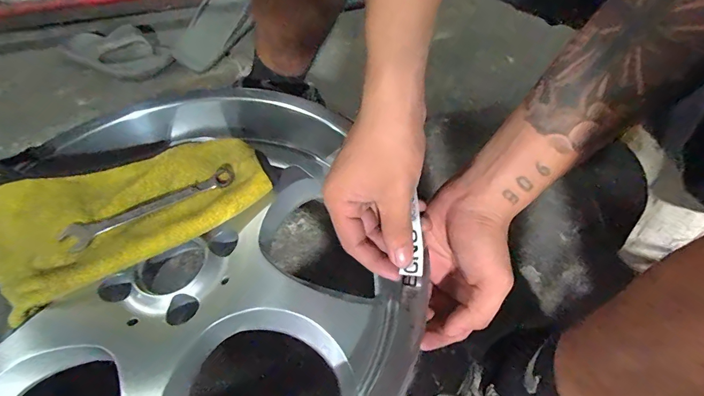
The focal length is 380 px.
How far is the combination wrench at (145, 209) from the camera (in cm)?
35.7
